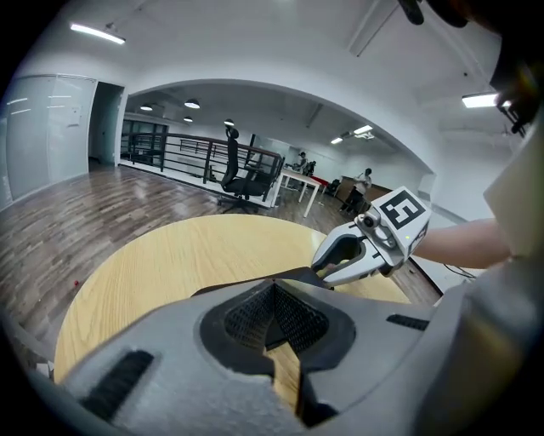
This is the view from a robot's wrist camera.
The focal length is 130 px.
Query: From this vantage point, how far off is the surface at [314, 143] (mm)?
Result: roughly 5420 millimetres
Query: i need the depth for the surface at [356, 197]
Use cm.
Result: roughly 390.7 centimetres
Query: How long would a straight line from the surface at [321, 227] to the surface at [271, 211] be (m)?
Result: roughly 1.026 metres
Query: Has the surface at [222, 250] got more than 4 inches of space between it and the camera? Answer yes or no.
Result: yes
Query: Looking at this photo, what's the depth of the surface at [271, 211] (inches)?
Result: roughly 93.1 inches
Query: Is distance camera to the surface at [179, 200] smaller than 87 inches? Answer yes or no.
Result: yes
